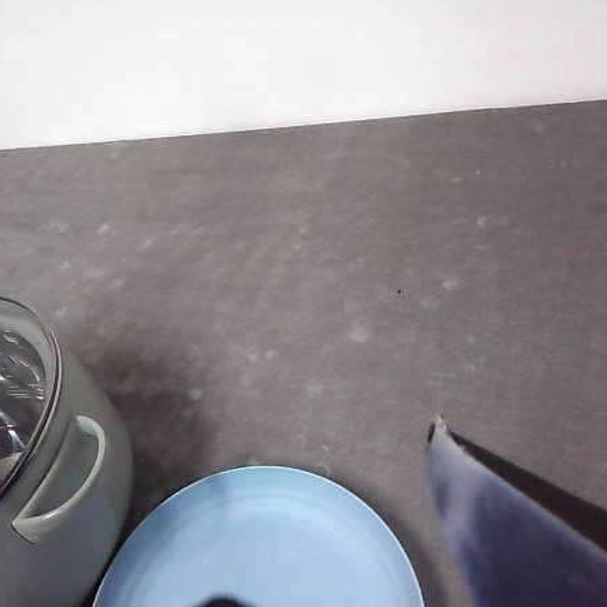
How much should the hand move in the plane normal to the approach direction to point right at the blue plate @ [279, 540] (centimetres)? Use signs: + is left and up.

(-4.4, -21.0)

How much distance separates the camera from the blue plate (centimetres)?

40.8

